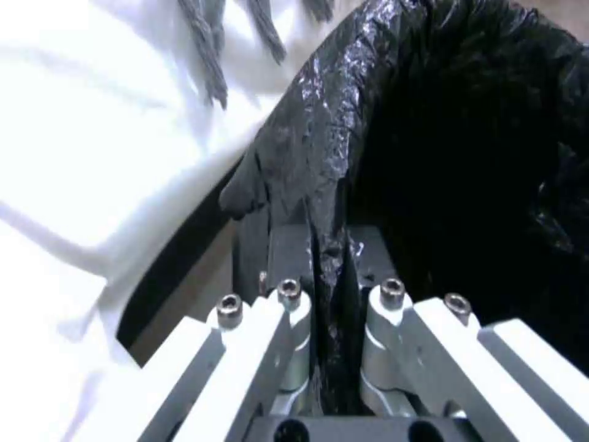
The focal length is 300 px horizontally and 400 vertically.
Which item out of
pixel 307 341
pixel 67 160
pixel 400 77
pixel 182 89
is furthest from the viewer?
pixel 182 89

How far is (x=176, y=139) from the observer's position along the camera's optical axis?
0.259 m

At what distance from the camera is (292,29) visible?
1.139ft

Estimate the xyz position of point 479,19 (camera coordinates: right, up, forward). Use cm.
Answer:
(9.4, 7.6, 15.0)

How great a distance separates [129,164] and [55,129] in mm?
48

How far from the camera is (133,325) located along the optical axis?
288 mm

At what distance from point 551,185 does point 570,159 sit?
16 mm

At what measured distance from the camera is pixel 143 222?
24.8cm

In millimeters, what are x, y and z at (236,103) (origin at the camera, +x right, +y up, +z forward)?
(-58, 89, 304)

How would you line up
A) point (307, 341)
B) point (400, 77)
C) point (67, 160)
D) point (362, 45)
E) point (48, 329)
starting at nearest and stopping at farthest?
point (307, 341), point (362, 45), point (400, 77), point (48, 329), point (67, 160)

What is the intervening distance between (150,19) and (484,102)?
0.240 metres

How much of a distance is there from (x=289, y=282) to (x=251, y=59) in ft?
0.873

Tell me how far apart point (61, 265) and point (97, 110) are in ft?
0.275

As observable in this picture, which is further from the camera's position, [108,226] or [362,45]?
[108,226]

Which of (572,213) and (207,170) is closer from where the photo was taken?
(572,213)

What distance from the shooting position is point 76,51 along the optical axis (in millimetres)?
199

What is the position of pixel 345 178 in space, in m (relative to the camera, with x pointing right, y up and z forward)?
(0.018, 0.011, 0.105)

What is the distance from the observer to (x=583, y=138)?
0.162 m

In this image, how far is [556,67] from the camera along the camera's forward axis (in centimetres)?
15.9

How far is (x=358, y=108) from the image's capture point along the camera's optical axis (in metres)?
0.113

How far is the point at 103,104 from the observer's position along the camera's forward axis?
8.44 inches

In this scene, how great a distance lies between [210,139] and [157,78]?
6.1 cm
